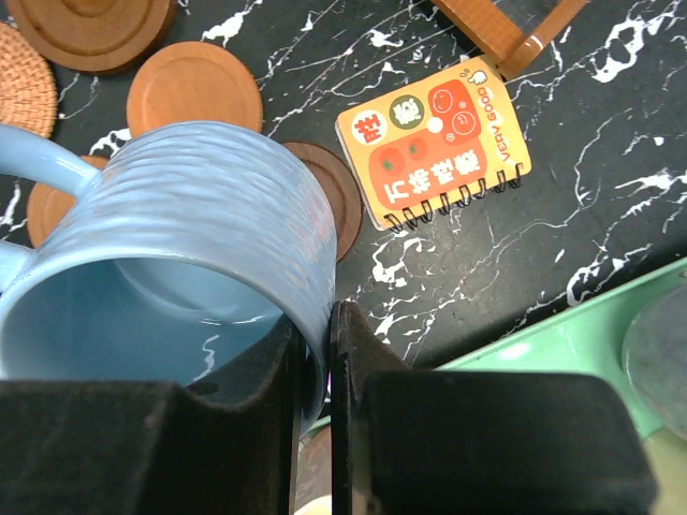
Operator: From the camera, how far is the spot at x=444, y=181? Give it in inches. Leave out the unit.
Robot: 10.5
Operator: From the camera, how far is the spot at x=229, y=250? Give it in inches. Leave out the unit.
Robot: 4.1
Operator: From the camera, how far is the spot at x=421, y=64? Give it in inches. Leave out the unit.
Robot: 10.6
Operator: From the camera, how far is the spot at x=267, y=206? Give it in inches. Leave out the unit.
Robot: 5.0
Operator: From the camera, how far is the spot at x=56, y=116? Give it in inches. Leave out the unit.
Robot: 11.2
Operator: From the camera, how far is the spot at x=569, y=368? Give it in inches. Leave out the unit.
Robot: 11.2
